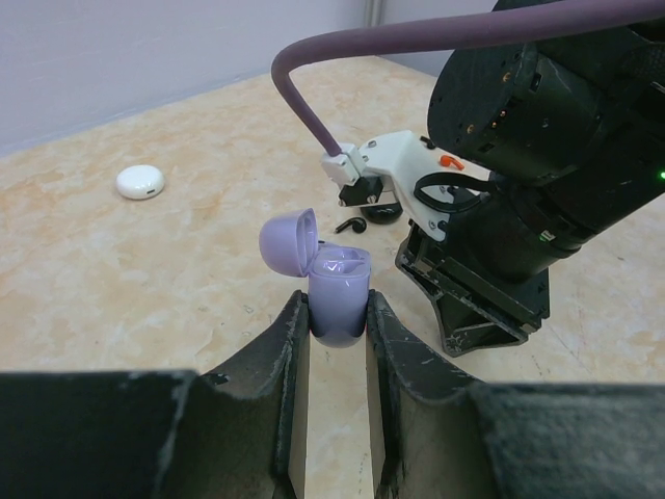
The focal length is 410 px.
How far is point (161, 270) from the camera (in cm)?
37.3
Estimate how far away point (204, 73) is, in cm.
64.6
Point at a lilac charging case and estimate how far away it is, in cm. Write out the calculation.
Position in the image: (336, 270)
Endpoints: (287, 214), (364, 328)
Apparent span = √((364 − 287)² + (328 − 214)²) = 138 px
Real span ≈ 4.6 cm
Distance = focal length × real span / apparent span = 410 × 4.6 / 138 = 13.7 cm
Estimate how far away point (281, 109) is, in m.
0.63
